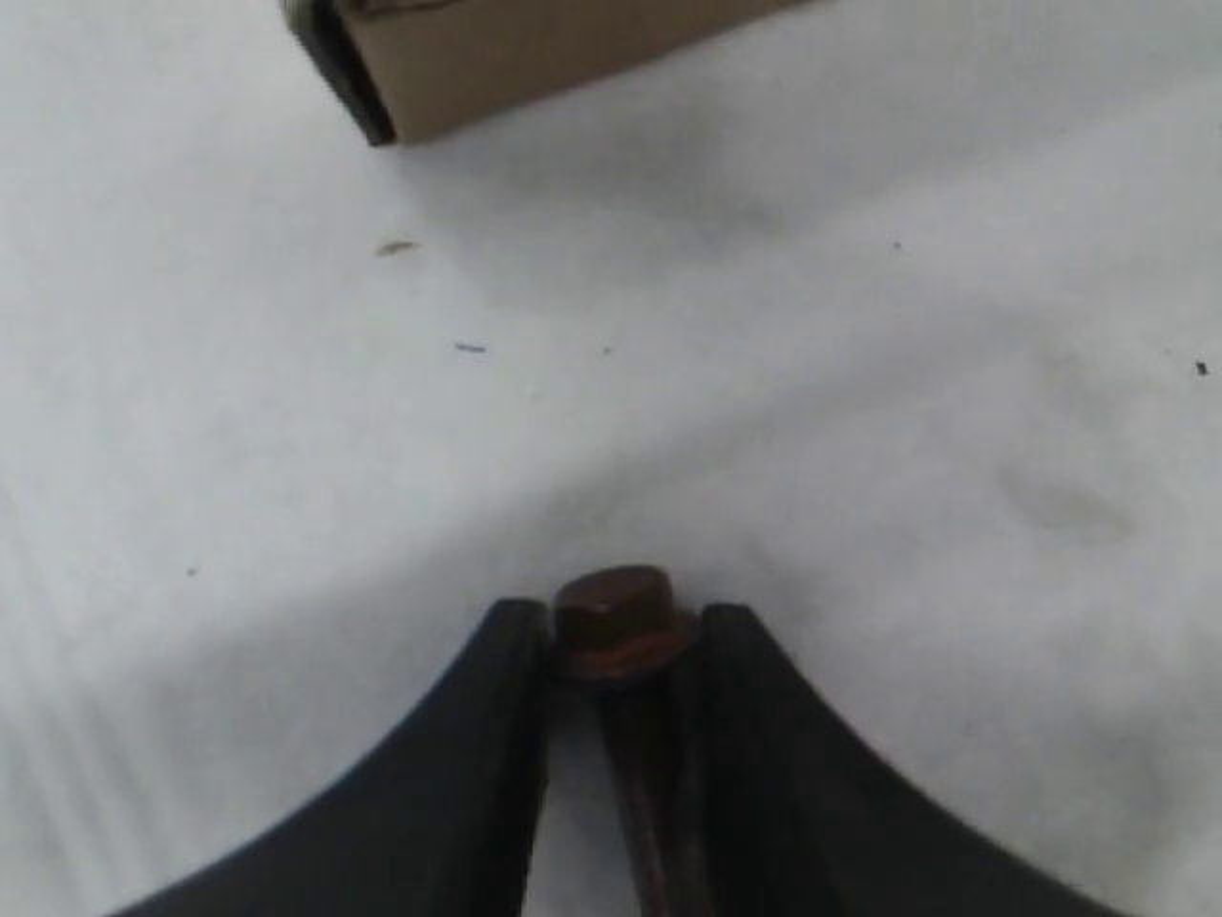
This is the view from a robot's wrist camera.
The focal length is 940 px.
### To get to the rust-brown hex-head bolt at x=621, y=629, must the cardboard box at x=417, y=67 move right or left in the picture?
Right.

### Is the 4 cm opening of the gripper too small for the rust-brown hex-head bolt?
No.

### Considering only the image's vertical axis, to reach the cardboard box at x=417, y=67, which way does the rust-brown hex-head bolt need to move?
Up.

